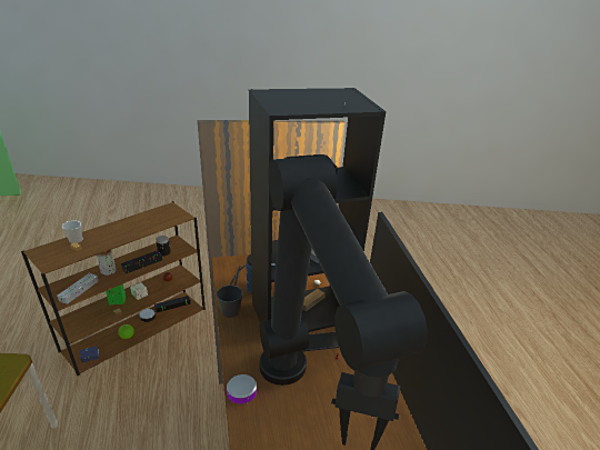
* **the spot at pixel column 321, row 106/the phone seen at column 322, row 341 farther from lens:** The phone seen at column 322, row 341.
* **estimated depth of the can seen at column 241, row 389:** 1.33m.
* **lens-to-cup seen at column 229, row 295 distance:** 1.66m.
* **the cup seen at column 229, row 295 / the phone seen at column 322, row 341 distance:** 0.37m.
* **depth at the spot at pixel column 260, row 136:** 1.24m.
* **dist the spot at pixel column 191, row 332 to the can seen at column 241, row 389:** 1.53m.
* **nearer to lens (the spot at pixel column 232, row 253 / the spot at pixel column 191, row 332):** The spot at pixel column 232, row 253.
